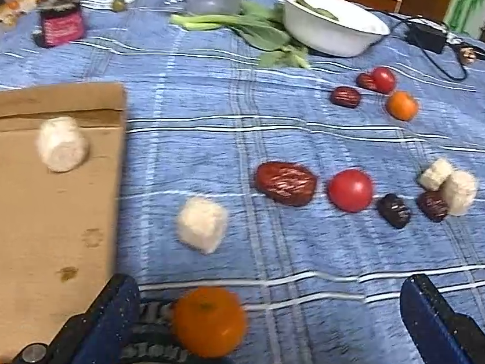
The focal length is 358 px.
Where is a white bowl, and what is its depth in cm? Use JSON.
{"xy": [334, 28], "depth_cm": 37.8}
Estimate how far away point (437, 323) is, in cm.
8.2
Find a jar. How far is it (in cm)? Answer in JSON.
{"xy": [61, 19], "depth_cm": 33.2}
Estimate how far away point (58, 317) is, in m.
0.157
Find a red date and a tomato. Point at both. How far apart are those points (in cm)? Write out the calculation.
Red date: at (285, 184), depth ~ 23.6 cm
Tomato: at (351, 191), depth ~ 23.8 cm
Offset across the image ~ 4.5 cm
Depth offset = 23.8 - 23.6 = 0.2 cm
Straight-line distance = sqrt(offset across the image**2 + depth offset**2) = sqrt(4.5**2 + 0.2**2) = 4.5 cm
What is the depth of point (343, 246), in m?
0.227
